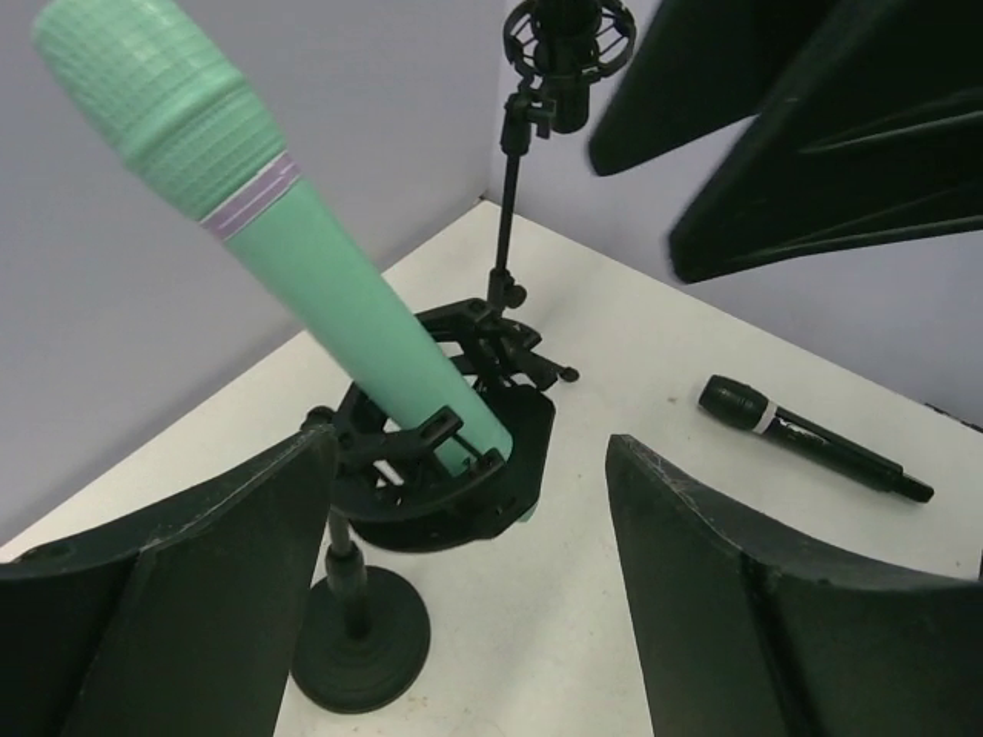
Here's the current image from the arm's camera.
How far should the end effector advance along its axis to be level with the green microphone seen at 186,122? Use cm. 7.9cm
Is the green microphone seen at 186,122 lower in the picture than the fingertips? no
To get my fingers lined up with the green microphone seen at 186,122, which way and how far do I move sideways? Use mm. left 81mm
